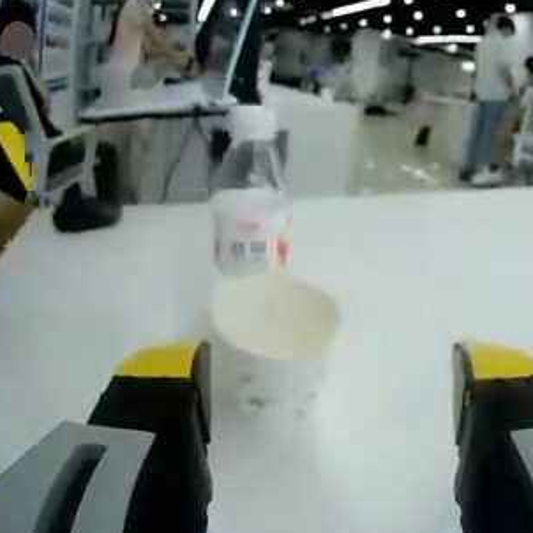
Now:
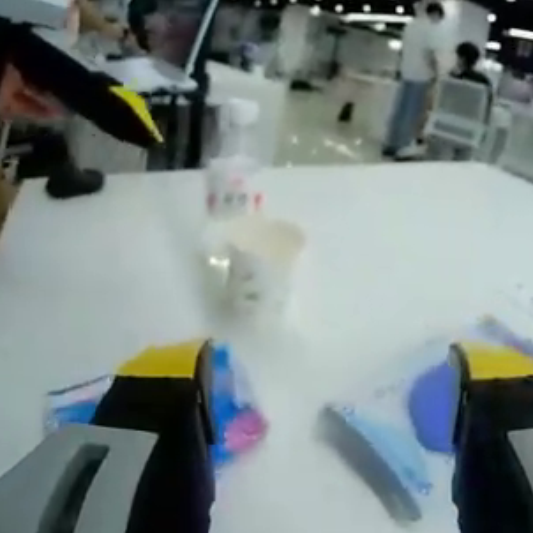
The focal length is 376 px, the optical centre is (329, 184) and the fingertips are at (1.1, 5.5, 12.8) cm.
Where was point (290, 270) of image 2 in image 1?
[323, 351]
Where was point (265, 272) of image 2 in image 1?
[273, 371]
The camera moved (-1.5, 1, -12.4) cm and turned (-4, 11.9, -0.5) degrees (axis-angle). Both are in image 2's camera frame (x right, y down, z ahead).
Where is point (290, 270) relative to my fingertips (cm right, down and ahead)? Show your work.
In image 1: (323, 351)
Lens distortion: too large to triangulate
Estimated depth ~ 30.5 cm
Right of the camera ~ -3.2 cm
Down from the camera ~ 7.2 cm
From the fingertips = (right, down, depth) - fingertips = (-3.2, 7.2, 30.5) - (1.1, 5.5, 12.8) = (-4.3, 1.7, 17.7) cm
Would closing now pinch that exact spot? no
